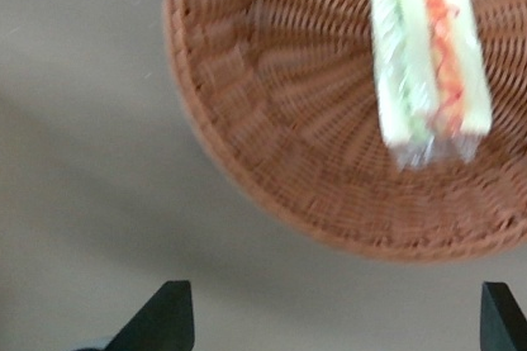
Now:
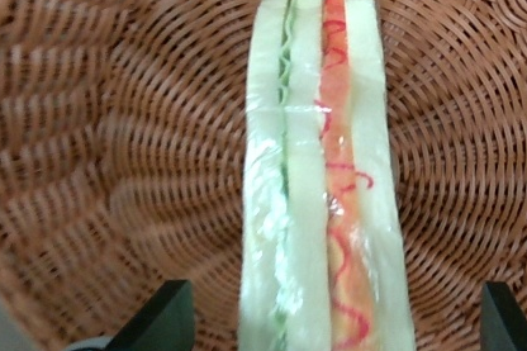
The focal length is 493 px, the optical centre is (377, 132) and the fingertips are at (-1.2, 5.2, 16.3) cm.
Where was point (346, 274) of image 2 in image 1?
[445, 65]
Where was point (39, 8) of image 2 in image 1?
out of view
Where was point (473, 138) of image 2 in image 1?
out of view
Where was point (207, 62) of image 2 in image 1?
out of view
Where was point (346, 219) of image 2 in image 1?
[442, 35]
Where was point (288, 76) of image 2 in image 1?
out of view
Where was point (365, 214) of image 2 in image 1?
[454, 32]
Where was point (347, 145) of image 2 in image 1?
out of view
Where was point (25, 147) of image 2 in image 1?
[208, 24]
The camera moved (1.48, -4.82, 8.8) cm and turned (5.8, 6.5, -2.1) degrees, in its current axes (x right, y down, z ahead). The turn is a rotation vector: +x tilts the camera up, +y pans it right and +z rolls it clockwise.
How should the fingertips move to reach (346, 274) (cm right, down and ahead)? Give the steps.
In image 1: (445, 65)
Lens distortion: small
Without the rotation = (445, 65) rotated by (-5.8, -6.5, 2.1) degrees = (390, 117)
Disparity in y = 117 − 274 = -157 px
Pixels from centre = 117 − 132 = -15 px
Depth = (focal length × move down − pixels from centre × move ahead) / disparity = (493 × (-4.82) − (-15) × 8.8) / (-157) = (-2376.26 − (-132)) / (-157) = -2244.26 / (-157) = 14.3 cm
Right of the camera = (x − centre x) × depth / focal length = (346 − 377) × 14.3 / 493 = -0.9 cm
Down from the camera = (y − centre y) × depth / focal length = (274 − 132) × 14.3 / 493 = 4.1 cm
Offset = (right, down, depth) − fingertips = (-0.9, 4.1, 14.3) − (-1.2, 5.2, 16.3) = (0.3, -1.1, -2.0) cm
If I closed now, would that point be between the fingertips? maybe
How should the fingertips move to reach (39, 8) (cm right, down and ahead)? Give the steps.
In image 1: out of view, so can't triangulate
Depth ≈ 19.1 cm
Right of the camera = (x − centre x) × depth / focal length = (39 − 377) × 19.1 / 493 = -13.1 cm
Down from the camera = (y − centre y) × depth / focal length = (8 − 132) × 19.1 / 493 = -4.8 cm
Offset = (right, down, depth) − fingertips = (-13.1, -4.8, 19.1) − (-1.2, 5.2, 16.3) = (-11.9, -10.0, 2.8) cm
If I closed now, would that point be between the fingertips? no
